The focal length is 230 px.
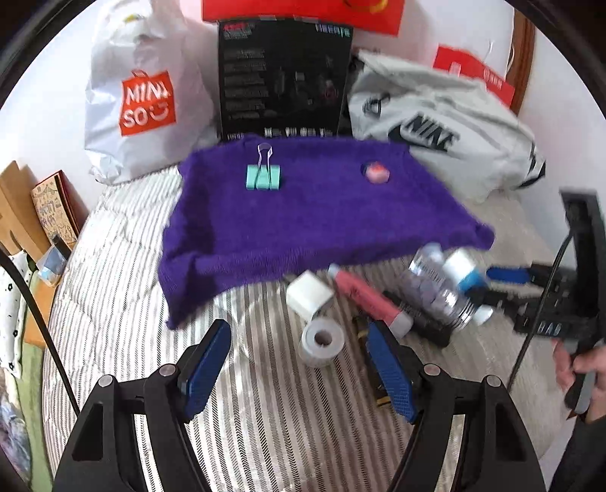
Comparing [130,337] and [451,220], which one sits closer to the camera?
[130,337]

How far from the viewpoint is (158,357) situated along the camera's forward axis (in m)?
0.154

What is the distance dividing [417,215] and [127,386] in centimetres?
32.2

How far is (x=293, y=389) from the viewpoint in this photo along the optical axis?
15.1 centimetres

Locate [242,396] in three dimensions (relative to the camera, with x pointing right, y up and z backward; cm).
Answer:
(-4.1, -9.7, -14.5)

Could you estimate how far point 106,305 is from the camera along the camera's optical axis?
174 mm

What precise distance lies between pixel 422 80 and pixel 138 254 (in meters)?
0.490

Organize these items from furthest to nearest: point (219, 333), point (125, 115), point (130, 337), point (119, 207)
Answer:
point (119, 207) > point (125, 115) > point (130, 337) > point (219, 333)

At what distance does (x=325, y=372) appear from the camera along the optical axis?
0.160 m

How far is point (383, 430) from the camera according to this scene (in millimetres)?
131

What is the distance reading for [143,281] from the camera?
0.195 m

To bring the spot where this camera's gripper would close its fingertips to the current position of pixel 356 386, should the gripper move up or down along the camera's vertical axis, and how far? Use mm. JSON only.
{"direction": "down", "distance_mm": 58}

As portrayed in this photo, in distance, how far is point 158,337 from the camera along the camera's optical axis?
16.4 centimetres

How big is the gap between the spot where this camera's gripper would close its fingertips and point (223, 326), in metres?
0.045

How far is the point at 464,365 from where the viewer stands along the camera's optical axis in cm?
16.0

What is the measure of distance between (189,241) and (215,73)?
0.953ft

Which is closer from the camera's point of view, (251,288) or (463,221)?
(251,288)

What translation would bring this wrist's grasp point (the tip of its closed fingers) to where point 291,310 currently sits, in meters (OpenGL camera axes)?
(-0.006, -0.005, -0.060)

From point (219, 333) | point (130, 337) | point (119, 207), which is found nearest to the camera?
point (219, 333)

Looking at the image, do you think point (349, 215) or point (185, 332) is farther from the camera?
point (349, 215)

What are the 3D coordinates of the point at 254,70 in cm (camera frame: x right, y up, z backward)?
(-6.9, 29.5, -26.1)

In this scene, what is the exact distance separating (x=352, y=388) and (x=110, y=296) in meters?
0.244

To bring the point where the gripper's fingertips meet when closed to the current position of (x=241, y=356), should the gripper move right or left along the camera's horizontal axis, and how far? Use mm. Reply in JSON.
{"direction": "left", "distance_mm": 44}

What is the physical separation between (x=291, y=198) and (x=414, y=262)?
0.510 feet

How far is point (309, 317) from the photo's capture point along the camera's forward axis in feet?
0.558

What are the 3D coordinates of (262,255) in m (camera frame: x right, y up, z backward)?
(-0.029, 0.005, -0.177)

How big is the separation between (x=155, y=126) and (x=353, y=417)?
391 millimetres
